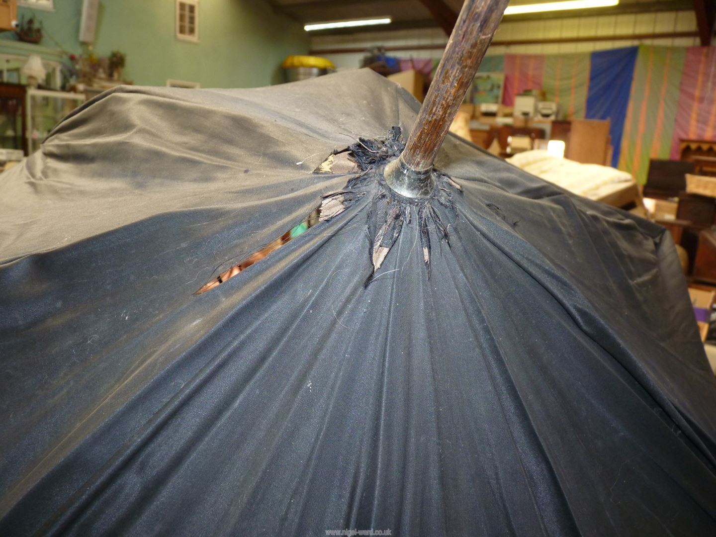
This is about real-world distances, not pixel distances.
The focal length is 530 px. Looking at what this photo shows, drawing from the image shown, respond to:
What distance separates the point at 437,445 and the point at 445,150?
795 mm

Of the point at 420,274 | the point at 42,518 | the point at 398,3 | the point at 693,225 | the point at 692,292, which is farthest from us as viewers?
the point at 398,3

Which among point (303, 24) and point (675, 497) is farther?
point (303, 24)

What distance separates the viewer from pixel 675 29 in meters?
7.82

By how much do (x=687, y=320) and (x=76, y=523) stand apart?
5.09 ft

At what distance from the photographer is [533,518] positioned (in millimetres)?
817

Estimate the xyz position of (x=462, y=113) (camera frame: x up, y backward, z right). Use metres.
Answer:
(1.24, -4.25, 0.84)

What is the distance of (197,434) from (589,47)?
370 inches

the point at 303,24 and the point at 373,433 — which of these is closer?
the point at 373,433

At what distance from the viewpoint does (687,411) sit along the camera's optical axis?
1048mm

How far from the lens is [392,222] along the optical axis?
0.92 metres

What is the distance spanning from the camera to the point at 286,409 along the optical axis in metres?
0.80

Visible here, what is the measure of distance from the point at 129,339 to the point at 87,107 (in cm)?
108

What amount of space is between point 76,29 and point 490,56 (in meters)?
6.28

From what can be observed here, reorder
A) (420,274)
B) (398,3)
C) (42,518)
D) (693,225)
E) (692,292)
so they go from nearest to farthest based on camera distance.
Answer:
(42,518) → (420,274) → (692,292) → (693,225) → (398,3)

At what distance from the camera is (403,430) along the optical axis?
80 centimetres

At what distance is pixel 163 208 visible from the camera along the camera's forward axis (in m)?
1.04

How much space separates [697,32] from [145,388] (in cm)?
933

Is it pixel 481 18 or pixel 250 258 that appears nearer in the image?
pixel 481 18

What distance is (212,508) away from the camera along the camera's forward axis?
0.74 metres

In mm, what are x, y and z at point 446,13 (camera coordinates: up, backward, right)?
(4180, -8727, 1448)

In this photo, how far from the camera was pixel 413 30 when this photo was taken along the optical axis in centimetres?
1012

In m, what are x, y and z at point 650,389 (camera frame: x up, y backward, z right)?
(-0.23, -1.01, 0.56)
